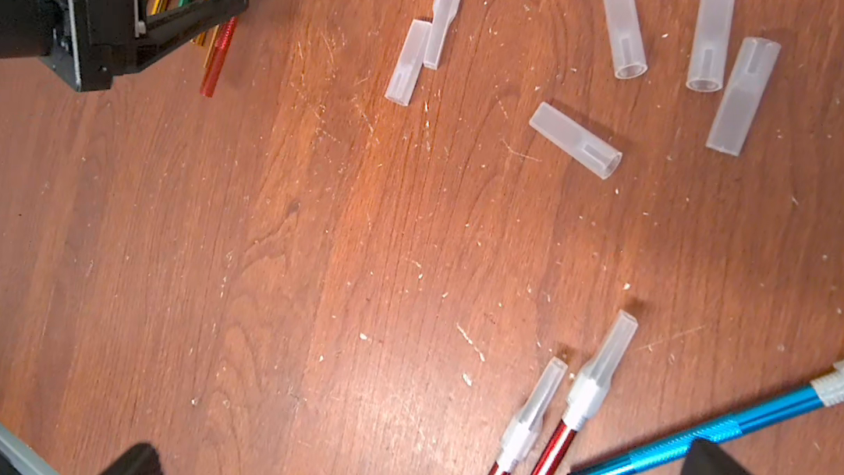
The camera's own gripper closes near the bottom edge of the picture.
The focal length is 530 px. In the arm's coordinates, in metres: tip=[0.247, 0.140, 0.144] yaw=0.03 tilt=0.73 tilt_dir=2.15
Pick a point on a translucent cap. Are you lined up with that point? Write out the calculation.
Translucent cap: pixel (592, 386)
Spot straight below the gripper: (568, 352)
Offset right in the picture ≈ 0.011 m
Offset up in the picture ≈ -0.010 m
Picture right, in the arm's axes = (cos(yaw), sin(yaw)) = (cos(0.03), sin(0.03)) = (1.000, 0.030)
Picture up, in the arm's axes = (-sin(yaw), cos(yaw)) = (-0.030, 1.000)
Move = offset right × picture right + offset up × picture up = 0.011 × (1.000, 0.030) + (-0.010) × (-0.030, 1.000) = (0.011, -0.010) m
New position = tip + move = (0.247, 0.140) + (0.011, -0.010) = (0.258, 0.130) m
Distance to move = √(0.011² + (-0.010)²) = 0.015 m
Lined up (within 0.02 m)? 0.015 < 0.02, so yes
